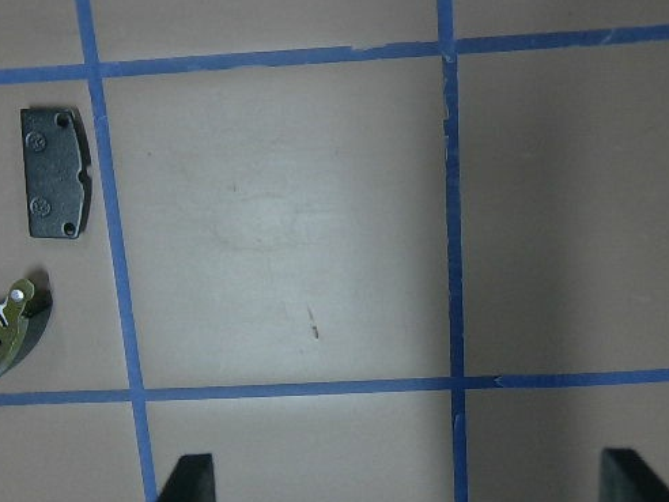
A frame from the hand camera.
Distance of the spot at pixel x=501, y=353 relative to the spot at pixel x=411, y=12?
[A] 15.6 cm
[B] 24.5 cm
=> [B]
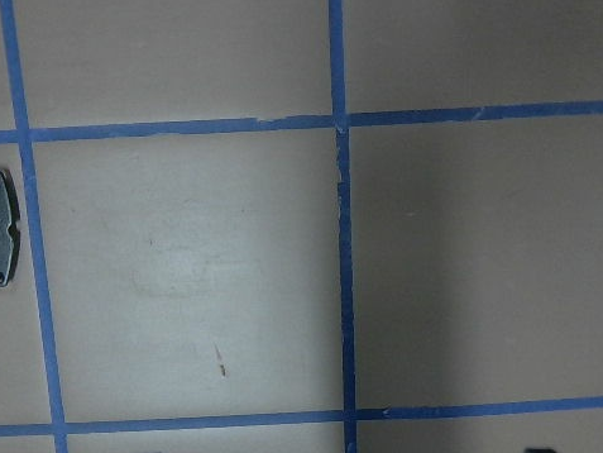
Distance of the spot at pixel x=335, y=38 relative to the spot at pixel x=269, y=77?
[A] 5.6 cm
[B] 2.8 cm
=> [A]
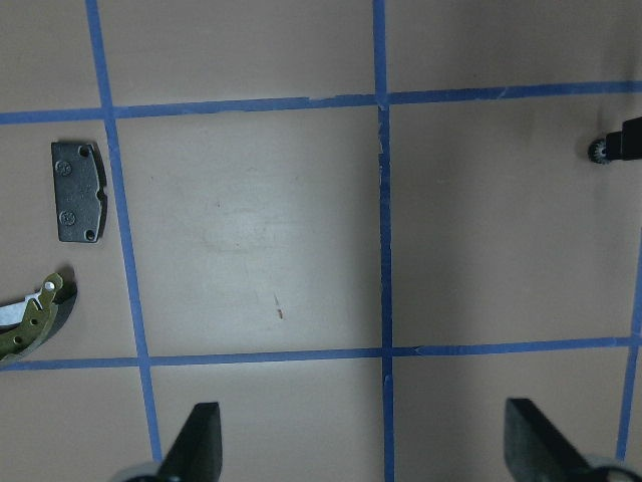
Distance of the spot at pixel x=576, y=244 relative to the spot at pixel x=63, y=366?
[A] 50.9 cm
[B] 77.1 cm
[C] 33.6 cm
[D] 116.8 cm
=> [A]
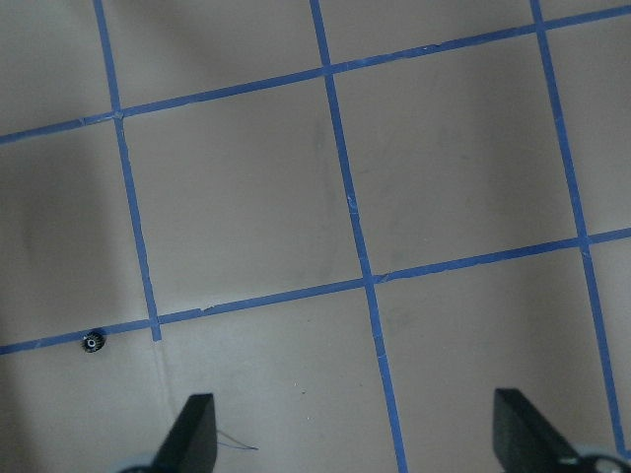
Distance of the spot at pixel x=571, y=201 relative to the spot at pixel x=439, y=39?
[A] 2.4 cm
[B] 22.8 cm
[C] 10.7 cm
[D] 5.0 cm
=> [B]
